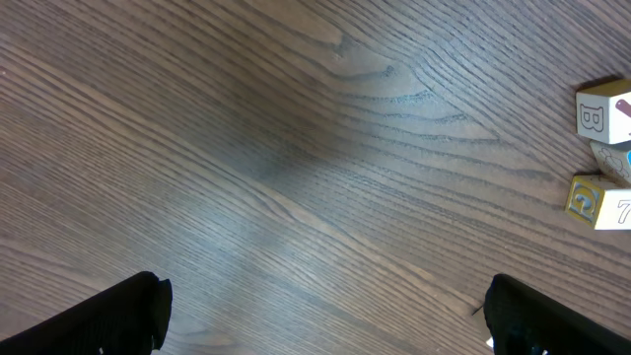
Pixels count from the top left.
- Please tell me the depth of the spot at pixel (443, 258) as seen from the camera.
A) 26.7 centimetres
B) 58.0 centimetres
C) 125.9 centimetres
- A
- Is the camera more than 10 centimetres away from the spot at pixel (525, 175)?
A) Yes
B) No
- A
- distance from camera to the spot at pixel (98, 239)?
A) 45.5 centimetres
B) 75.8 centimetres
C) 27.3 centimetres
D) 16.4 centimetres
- C
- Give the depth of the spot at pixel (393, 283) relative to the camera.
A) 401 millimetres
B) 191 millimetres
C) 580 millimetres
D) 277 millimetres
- D
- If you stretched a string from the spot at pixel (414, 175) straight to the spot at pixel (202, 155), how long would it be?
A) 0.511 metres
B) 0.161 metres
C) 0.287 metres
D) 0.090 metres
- B
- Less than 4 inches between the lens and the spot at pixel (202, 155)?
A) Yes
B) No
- B
